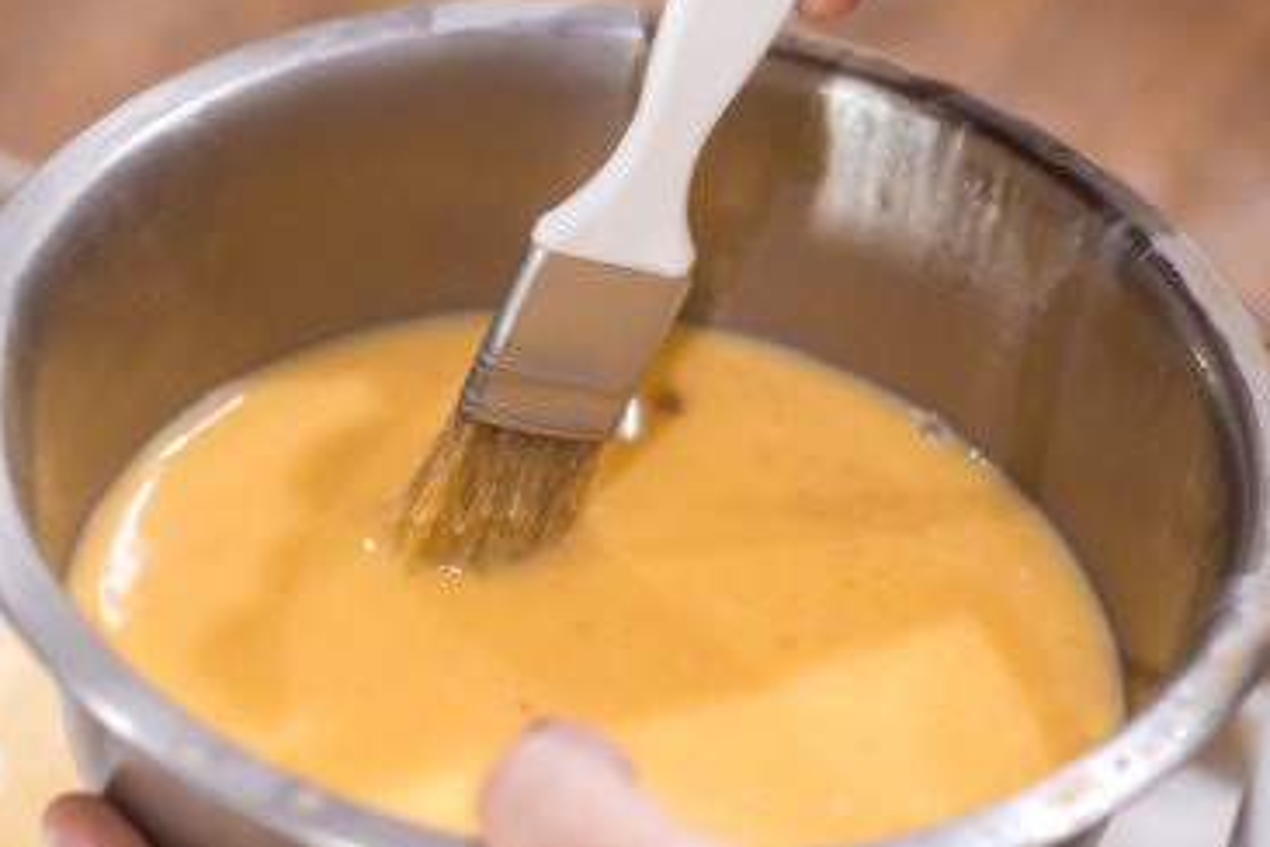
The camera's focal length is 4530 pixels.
distance from camera to the spot at (1046, 352) (centimetres)?
Answer:
74.5
Report the depth value at the metal brush ferrule. I need it in centimetres.
Answer:
72.3
Estimate the camera's range to the brush bristles. I need it in centimetres.
Answer:
72.2
Estimate the camera's range to the spot at (737, 501). I need it in centimetres.
Answer:
74.9
